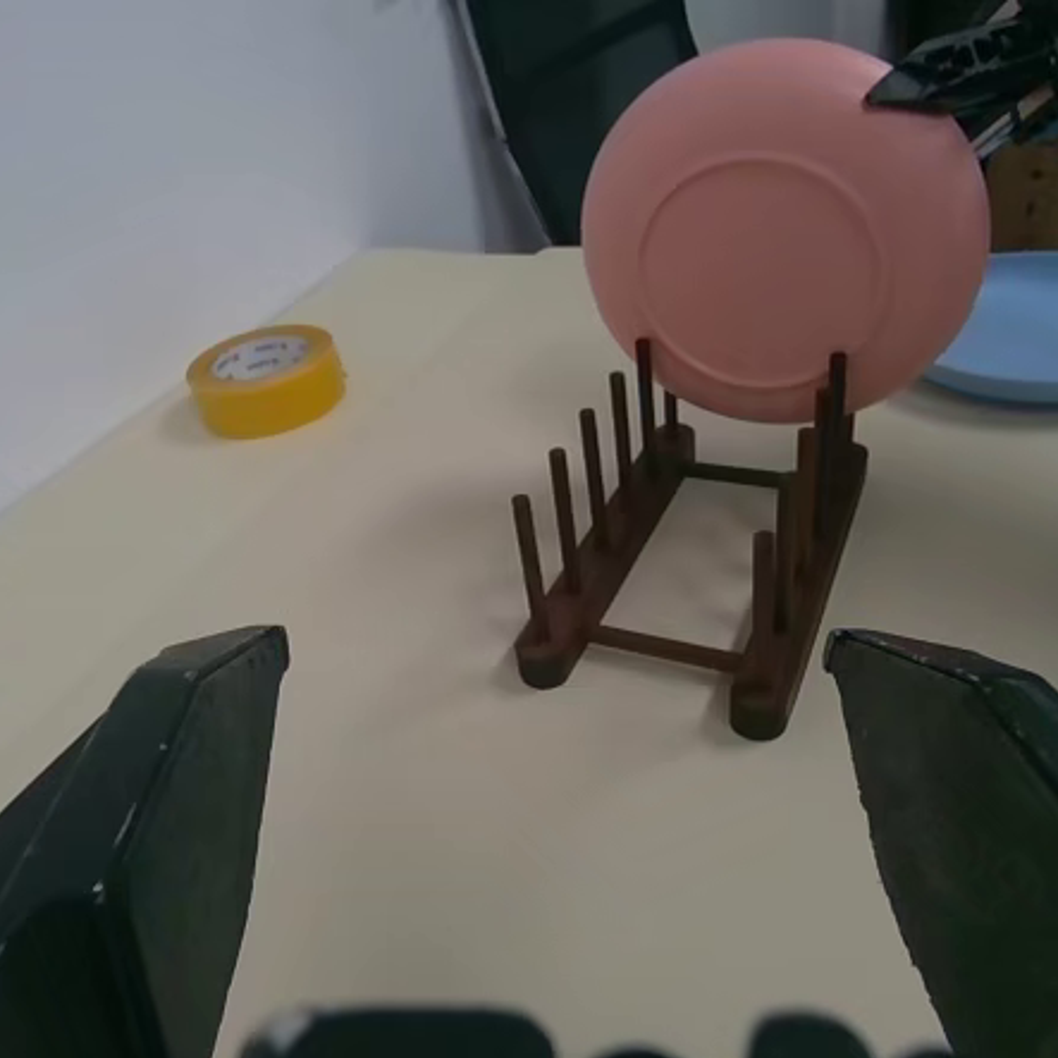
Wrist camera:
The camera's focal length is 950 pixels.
**In this image, is the pink plate narrower than 8 centimeters?**
No.

